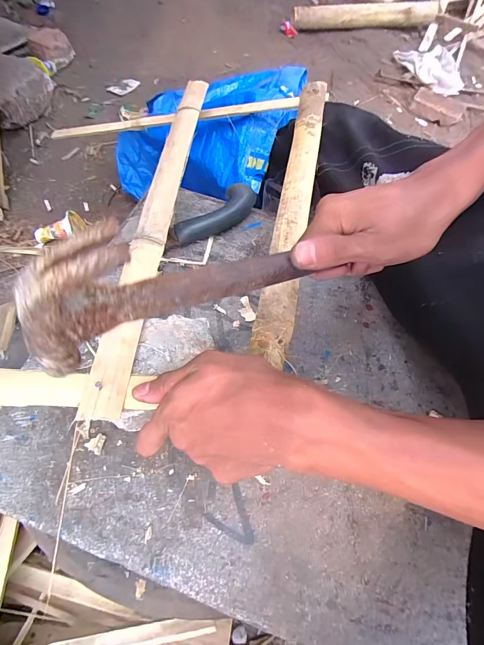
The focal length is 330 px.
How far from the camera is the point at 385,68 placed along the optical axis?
111.2 centimetres

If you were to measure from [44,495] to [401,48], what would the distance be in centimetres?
161.3

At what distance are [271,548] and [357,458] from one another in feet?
0.560

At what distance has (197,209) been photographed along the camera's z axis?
1.604 ft

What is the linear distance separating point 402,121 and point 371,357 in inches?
40.23

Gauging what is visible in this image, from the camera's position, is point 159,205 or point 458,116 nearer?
point 159,205

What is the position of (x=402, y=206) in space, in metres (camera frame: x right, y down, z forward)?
(0.112, -0.081, 0.234)

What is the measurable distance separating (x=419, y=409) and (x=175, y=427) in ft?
0.912

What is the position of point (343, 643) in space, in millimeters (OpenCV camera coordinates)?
(83, 264, 275)

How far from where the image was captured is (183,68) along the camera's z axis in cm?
111.3

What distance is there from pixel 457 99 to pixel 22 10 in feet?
4.948

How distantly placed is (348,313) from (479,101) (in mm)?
1221

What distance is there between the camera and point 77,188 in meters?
0.859

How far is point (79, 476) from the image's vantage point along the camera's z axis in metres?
0.319

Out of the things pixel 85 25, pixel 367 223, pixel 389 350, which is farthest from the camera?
pixel 85 25

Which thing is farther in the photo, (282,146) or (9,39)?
(9,39)

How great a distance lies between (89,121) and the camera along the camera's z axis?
0.974 metres

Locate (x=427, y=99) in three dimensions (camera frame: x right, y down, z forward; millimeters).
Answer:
(595, -718, 1075)

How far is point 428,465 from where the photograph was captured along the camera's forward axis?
18.1cm

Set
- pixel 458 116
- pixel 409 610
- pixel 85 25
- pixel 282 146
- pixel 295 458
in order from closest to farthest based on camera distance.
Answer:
pixel 295 458 → pixel 409 610 → pixel 282 146 → pixel 458 116 → pixel 85 25

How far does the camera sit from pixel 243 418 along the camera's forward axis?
8.50 inches

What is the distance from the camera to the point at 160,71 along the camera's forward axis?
1102 millimetres

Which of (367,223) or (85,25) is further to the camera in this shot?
(85,25)
